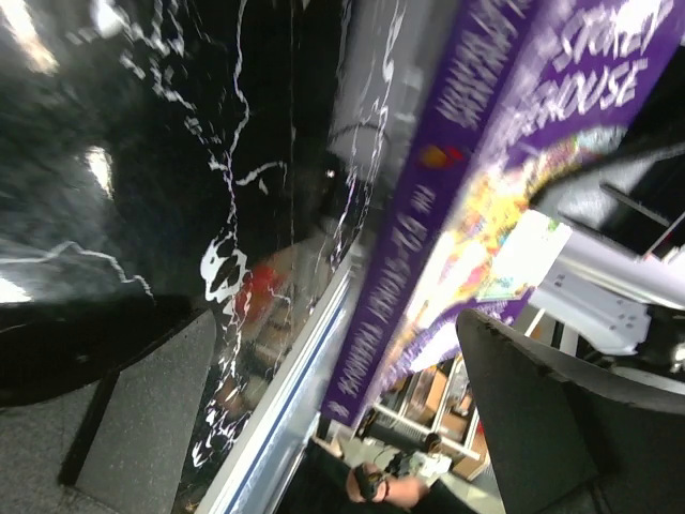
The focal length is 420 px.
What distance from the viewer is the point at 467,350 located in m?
0.138

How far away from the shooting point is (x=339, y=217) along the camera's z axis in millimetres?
301

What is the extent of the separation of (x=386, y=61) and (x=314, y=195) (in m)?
0.094

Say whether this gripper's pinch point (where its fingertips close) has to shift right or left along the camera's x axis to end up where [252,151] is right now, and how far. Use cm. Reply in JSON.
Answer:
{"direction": "left", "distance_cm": 2.9}

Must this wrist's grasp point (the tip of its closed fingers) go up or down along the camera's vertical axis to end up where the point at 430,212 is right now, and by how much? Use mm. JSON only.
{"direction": "up", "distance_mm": 34}

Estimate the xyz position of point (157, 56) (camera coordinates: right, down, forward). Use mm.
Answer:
(-38, -42, 85)

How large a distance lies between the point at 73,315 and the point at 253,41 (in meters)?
0.083

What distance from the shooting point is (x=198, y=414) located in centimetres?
19.7

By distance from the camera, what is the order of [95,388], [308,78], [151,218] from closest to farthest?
1. [95,388]
2. [151,218]
3. [308,78]

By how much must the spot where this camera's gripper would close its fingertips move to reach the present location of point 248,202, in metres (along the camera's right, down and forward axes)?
(-0.033, -0.041, 0.004)

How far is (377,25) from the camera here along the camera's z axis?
20.1 cm

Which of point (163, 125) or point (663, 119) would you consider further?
point (663, 119)

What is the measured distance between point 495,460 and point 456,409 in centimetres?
390.1

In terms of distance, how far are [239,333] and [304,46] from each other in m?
0.130

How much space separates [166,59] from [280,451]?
0.523 metres

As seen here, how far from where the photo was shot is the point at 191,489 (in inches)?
9.32

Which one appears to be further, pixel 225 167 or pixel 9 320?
pixel 225 167

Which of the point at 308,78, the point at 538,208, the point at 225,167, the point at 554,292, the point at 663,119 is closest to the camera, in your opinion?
the point at 225,167

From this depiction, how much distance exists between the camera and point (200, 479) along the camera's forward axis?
24.6 centimetres

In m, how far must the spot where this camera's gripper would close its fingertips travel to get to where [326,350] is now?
0.393

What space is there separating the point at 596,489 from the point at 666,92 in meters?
0.220

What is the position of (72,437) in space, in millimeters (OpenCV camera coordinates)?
(-45, 29, 68)

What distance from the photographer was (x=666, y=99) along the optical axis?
210 millimetres

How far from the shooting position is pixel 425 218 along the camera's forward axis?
0.425ft

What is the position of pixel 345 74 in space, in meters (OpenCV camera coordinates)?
(0.000, -0.085, 0.189)

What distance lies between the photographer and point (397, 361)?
0.631 feet

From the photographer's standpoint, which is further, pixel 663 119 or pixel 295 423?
pixel 295 423
